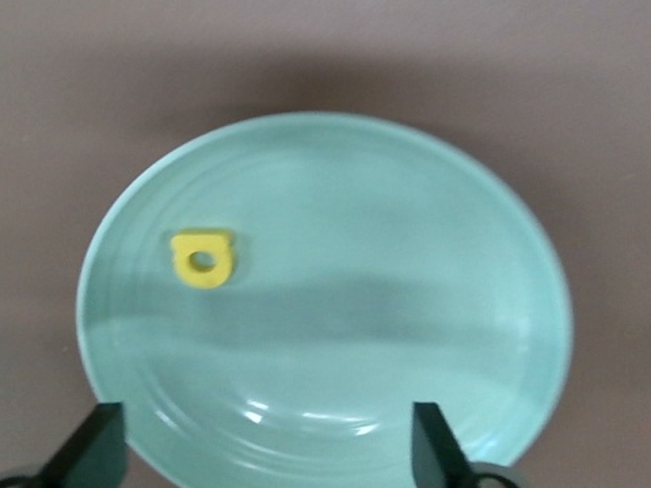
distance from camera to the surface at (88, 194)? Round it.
The depth is 22 centimeters.
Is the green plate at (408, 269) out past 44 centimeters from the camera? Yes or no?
no
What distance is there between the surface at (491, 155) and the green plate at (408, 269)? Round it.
Straight line: 6 centimeters.
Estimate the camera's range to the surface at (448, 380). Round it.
24 centimeters or so.
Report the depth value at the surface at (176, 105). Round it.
Estimated at 20 centimeters.
